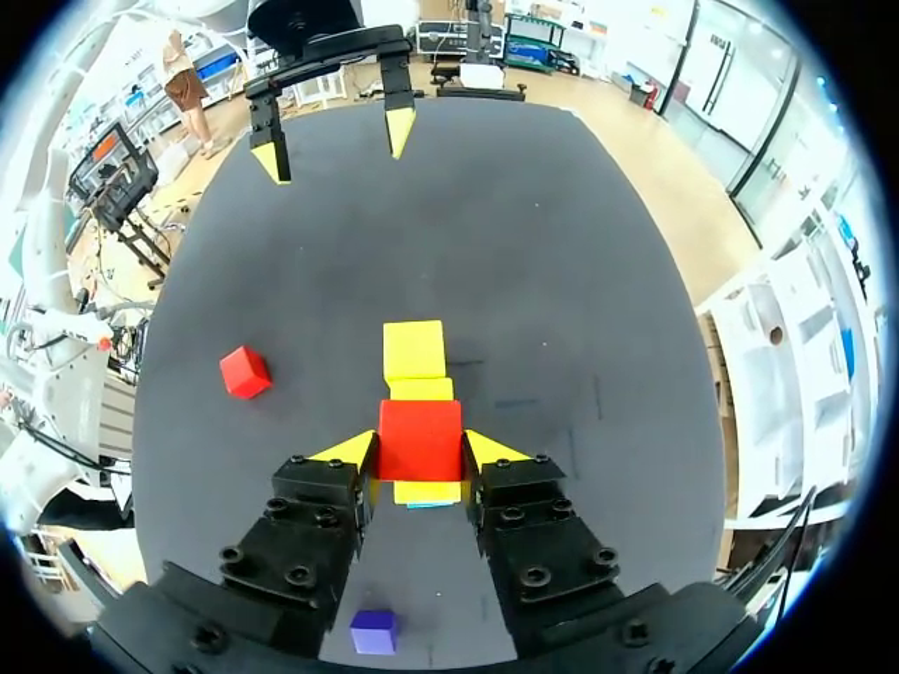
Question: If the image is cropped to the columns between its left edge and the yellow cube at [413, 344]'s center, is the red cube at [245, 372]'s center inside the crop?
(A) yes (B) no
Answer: A

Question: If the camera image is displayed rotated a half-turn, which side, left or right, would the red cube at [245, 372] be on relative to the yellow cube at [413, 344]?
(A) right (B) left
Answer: A

